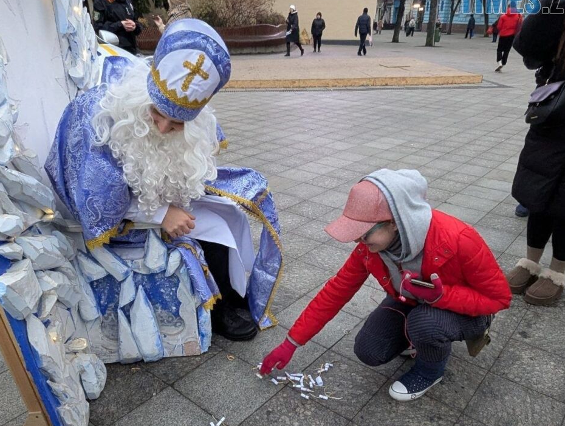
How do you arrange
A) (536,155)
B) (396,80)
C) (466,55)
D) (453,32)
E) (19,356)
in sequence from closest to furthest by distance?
(19,356) < (536,155) < (396,80) < (466,55) < (453,32)

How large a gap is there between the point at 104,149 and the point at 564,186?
2.10 meters

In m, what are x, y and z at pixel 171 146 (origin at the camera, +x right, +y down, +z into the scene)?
(-0.43, -0.26, 1.80)

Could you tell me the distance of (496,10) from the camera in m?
31.0

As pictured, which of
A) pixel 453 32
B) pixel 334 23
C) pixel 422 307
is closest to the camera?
pixel 422 307

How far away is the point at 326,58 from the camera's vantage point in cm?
1526

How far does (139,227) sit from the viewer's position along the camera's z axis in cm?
190

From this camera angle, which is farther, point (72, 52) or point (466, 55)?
point (466, 55)

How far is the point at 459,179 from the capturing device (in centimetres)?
448

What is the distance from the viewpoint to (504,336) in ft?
7.46

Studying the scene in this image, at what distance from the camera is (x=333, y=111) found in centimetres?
767

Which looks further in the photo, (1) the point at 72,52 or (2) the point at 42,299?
(1) the point at 72,52

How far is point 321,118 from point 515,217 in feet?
13.2

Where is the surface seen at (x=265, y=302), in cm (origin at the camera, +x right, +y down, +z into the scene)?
(-9, 44, 230)

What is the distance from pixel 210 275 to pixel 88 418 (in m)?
0.73

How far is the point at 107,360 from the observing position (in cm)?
209

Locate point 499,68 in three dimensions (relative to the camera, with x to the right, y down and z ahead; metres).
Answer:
(5.87, -3.90, 12.29)

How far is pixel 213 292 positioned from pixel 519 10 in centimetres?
2559

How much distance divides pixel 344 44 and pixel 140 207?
2146 centimetres

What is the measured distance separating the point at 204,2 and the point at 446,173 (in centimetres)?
1541

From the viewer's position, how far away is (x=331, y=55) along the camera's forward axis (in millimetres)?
16502

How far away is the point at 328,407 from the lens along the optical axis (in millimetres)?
1884

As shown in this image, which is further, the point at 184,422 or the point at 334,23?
the point at 334,23
